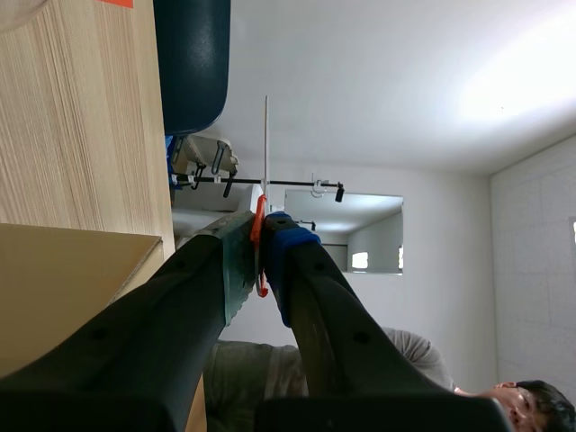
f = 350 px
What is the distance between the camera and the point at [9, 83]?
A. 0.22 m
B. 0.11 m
A.
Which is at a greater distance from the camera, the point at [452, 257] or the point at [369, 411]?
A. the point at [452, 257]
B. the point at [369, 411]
A.
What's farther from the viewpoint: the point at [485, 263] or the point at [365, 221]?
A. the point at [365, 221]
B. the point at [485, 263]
A.
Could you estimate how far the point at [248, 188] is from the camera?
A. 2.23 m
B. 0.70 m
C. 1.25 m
A.
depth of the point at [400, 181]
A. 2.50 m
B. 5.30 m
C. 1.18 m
A.
